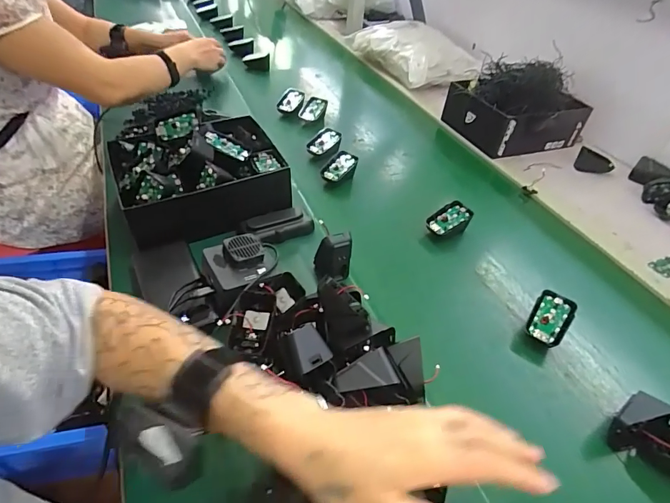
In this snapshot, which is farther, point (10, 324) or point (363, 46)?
point (363, 46)

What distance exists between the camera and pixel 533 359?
51.2cm

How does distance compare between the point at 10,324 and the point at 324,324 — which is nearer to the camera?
the point at 10,324

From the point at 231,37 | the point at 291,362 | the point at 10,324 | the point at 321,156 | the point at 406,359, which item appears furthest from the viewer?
the point at 231,37

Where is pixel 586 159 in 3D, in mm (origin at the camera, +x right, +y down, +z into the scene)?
(522, -191, 861)

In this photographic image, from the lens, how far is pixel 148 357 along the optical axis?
310 millimetres

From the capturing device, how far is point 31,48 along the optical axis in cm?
69.8

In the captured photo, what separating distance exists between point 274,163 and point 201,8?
1230 millimetres

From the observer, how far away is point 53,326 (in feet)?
0.93

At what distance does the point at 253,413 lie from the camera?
281 mm

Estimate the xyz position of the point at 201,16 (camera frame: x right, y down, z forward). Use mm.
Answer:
(-478, -842, 1486)

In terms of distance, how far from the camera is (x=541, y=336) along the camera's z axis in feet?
1.66

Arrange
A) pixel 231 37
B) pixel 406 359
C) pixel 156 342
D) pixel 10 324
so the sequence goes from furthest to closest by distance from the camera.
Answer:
pixel 231 37, pixel 406 359, pixel 156 342, pixel 10 324

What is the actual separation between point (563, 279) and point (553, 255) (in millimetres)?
50

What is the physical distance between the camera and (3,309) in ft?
0.86

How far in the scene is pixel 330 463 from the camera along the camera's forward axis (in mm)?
264

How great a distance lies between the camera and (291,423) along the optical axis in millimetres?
284

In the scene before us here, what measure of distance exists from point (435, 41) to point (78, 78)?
34.04 inches

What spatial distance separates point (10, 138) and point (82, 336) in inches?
28.26

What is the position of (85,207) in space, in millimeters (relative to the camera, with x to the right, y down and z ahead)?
(-549, -97, 911)

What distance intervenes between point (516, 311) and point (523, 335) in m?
0.04

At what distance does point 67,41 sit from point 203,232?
1.481 feet

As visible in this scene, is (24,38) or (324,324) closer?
(324,324)
